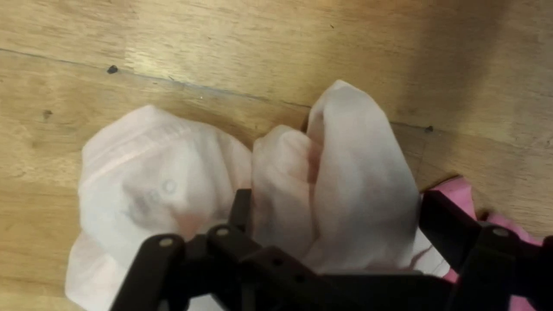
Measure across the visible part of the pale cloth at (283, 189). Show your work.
Actual size ≈ 14.8 cm
Edges: (80, 210), (411, 176)
Size in the image = sqrt((411 - 80)^2 + (210 - 176)^2) = 333 px
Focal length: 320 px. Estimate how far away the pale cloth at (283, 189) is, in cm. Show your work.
Distance = focal length * actual size / size in the image = 320 * 14.8 / 333 = 14.2 cm
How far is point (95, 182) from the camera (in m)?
0.137
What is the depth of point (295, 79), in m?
0.209
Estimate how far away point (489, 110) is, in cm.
22.8
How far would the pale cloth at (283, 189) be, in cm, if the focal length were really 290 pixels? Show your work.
Distance = focal length * actual size / size in the image = 290 * 14.8 / 333 = 12.9 cm
